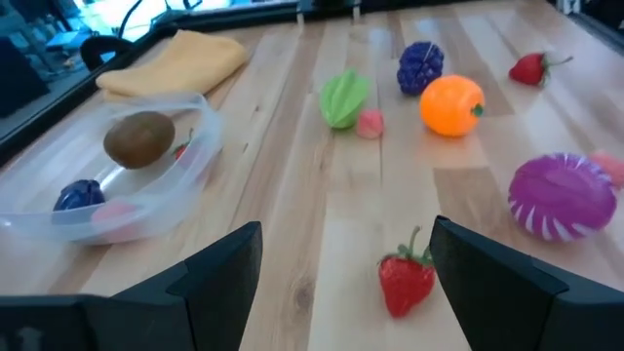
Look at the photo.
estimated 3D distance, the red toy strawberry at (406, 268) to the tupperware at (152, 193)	17.7 cm
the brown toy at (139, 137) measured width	6.5 cm
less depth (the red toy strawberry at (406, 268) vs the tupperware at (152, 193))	The red toy strawberry
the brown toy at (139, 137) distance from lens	29.3 cm
